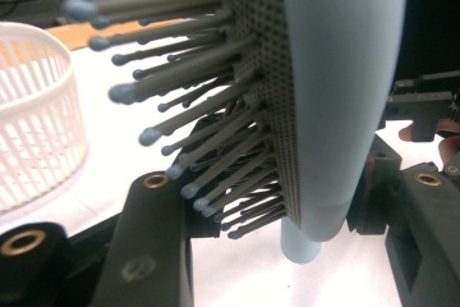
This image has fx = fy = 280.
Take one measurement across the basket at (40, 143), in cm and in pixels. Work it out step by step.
Actual span ~ 12.9 cm
Opposite edges: (39, 30), (39, 195)
Span in the image = 195 - 30 = 165 px
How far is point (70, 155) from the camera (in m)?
0.23
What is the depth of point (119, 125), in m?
0.29
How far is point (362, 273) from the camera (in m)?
0.25
